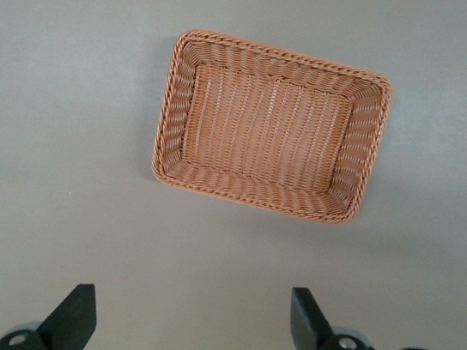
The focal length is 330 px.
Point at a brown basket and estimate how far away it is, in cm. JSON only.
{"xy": [269, 128], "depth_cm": 58.0}
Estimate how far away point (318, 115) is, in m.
0.57
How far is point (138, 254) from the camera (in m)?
0.63
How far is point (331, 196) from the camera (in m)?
0.58
